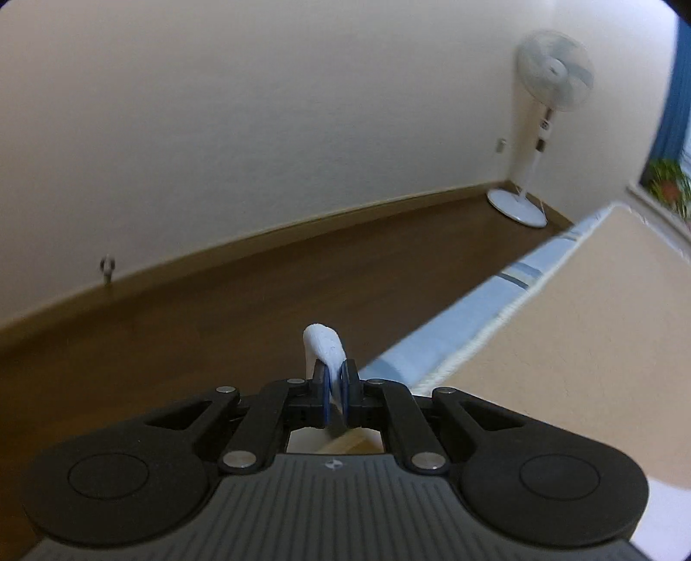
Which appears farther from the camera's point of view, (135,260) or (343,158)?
(343,158)

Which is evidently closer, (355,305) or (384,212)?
(355,305)

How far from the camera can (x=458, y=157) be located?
1.554 m

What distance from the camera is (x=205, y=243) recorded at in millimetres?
1143

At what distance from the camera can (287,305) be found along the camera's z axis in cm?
109.9

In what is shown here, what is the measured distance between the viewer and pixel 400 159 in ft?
4.555

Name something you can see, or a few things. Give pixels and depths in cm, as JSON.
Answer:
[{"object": "white standing fan", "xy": [552, 68], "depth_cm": 107.9}, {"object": "brown floor", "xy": [258, 310], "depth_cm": 106.5}]

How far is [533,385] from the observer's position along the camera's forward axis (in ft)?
0.771

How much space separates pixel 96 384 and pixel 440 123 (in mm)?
1787

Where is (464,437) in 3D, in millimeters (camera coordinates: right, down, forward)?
(31, 37, 69)

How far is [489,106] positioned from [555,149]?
50.9 centimetres

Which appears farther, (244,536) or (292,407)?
(292,407)

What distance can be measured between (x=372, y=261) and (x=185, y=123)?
885 mm

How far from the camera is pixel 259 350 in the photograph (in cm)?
95.0

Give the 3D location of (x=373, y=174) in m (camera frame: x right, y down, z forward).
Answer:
(0.154, -0.510, 1.371)

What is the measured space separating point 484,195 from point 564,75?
3.097 ft

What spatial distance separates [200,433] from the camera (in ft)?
0.222

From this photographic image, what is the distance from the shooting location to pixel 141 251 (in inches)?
39.55
